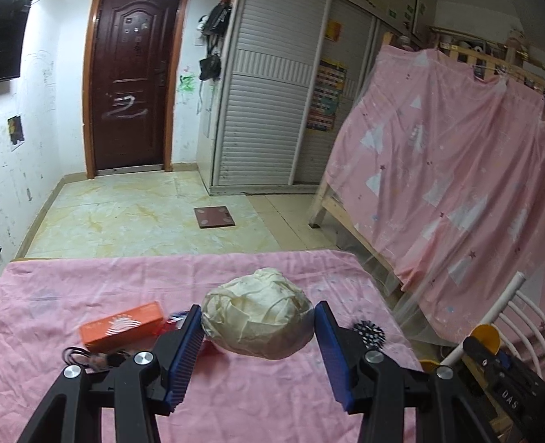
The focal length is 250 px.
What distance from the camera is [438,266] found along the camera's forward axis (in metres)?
1.02

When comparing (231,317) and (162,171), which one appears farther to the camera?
(162,171)

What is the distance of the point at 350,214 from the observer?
1597mm

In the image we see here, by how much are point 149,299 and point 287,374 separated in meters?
0.18

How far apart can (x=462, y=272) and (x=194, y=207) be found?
183.2 cm

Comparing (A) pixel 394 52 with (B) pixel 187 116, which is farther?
(B) pixel 187 116

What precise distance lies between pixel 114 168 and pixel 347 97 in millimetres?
2422

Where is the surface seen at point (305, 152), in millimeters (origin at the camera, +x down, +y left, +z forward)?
(-658, -313, 2307)

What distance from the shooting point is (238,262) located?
1.096ft

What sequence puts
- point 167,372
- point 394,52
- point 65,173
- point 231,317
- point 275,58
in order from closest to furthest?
1. point 167,372
2. point 231,317
3. point 394,52
4. point 275,58
5. point 65,173

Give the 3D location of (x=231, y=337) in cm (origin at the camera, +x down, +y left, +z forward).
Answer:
(4.6, 1.6, 9.1)

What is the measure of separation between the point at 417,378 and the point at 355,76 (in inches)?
101.80

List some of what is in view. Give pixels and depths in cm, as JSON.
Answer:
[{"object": "paper wad", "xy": [257, 323], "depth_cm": 8.9}]

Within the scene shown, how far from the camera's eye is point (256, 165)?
215.3 cm

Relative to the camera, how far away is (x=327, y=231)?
1942mm

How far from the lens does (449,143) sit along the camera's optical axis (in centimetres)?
104.2

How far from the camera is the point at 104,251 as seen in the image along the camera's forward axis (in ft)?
4.25

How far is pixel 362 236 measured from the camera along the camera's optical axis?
149.7 cm
